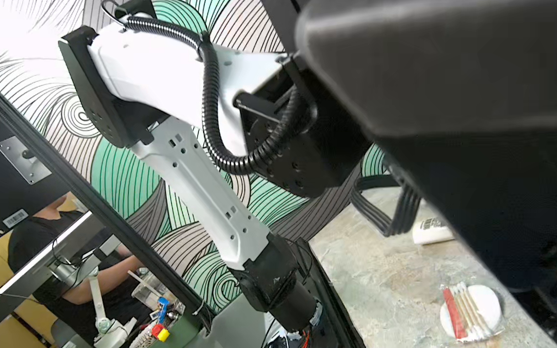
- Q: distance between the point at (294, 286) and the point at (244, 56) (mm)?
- The Euclidean distance from the point at (294, 286) to the point at (244, 56) measures 329 millimeters.
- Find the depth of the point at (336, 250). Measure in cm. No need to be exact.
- The z-distance from the camera to the point at (336, 250) is 62 centimeters.
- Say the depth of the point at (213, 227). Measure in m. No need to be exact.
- In this image, the depth of the point at (213, 227) is roughly 0.41 meters.
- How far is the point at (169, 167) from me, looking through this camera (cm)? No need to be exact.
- The point at (169, 167) has a depth from the camera of 38 centimeters.
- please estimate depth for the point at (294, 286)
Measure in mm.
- The camera sees the point at (294, 286) at a depth of 465 millimeters.
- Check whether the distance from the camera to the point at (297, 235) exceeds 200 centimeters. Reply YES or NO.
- NO.
